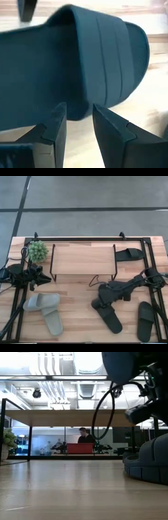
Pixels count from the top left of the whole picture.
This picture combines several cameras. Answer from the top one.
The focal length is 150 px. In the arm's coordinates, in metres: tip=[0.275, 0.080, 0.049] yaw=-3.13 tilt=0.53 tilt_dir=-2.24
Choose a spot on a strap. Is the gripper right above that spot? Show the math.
Strap: at (107, 60)
Going straight down, the gripper lands at: (58, 102)
Offset right in the image ≈ 0.033 m
Offset up in the image ≈ 0.041 m
Image right, in the arm's axes = (cos(yaw), sin(yaw)) = (cos(-3.13), sin(-3.13)) = (-1.000, -0.012)
Image up, in the arm's axes = (-sin(yaw), cos(yaw)) = (0.012, -1.000)
Move = offset right * image right + offset up * image up = 0.033 * (-1.000, -0.012) + 0.041 * (0.012, -1.000) = (-0.033, -0.041) m
New position = tip + move = (0.275, 0.080) + (-0.033, -0.041) = (0.242, 0.039) m
Length of the move = sqrt((-0.033)^2 + (-0.041)^2) = 0.053 m
Lined up (within 0.02 m)? 0.053 >= 0.02, so no
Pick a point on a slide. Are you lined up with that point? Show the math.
Slide: at (13, 70)
Going straight down, the gripper lands at: (58, 102)
Offset right in the image ≈ -0.048 m
Offset up in the image ≈ 0.033 m
Image right, in the arm's axes = (cos(yaw), sin(yaw)) = (cos(-3.13), sin(-3.13)) = (-1.000, -0.012)
Image up, in the arm's axes = (-sin(yaw), cos(yaw)) = (0.012, -1.000)
Move = offset right * image right + offset up * image up = -0.048 * (-1.000, -0.012) + 0.033 * (0.012, -1.000) = (0.048, -0.032) m
New position = tip + move = (0.275, 0.080) + (0.048, -0.032) = (0.323, 0.048) m
Length of the move = sqrt(0.048^2 + (-0.032)^2) = 0.058 m
Lined up (within 0.02 m)? 0.058 >= 0.02, so no
